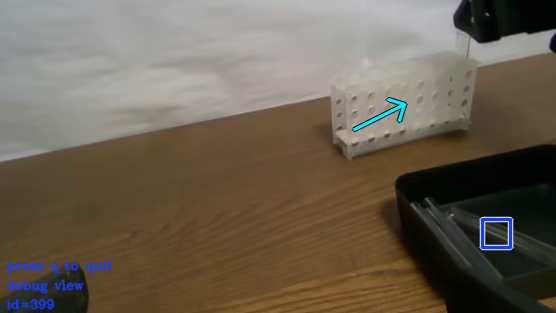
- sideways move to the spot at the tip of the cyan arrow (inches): right 6.0
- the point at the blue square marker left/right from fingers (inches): right 7.7
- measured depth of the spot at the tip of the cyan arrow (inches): 18.3
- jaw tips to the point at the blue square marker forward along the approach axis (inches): 8.1
